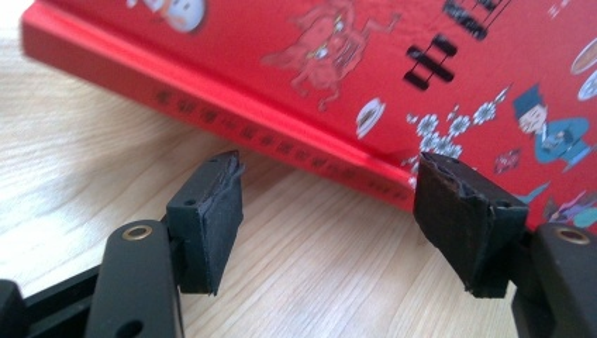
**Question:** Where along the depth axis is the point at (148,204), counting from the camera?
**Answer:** 12.7 cm.

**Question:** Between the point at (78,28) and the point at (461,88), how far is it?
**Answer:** 13.6 cm.

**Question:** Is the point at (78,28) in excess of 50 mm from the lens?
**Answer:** Yep.

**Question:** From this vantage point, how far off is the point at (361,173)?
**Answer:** 12.9 cm.

